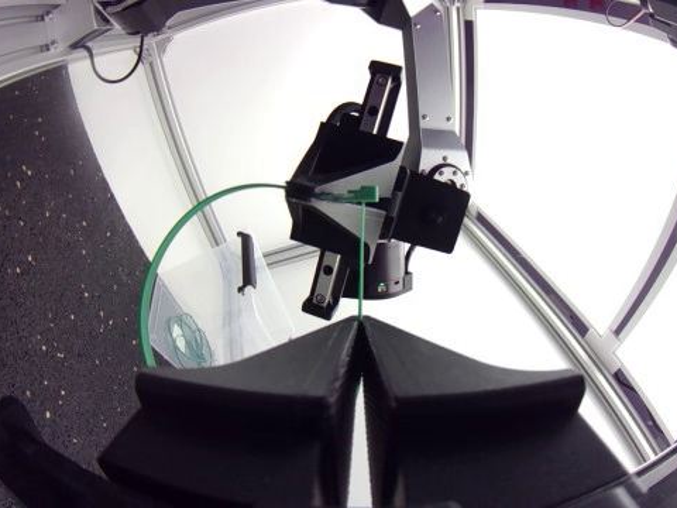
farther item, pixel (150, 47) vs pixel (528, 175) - pixel (528, 175)
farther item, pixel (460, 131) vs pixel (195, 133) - pixel (460, 131)
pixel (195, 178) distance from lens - 0.74 meters
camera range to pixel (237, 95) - 0.68 meters
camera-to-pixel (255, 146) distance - 0.77 meters
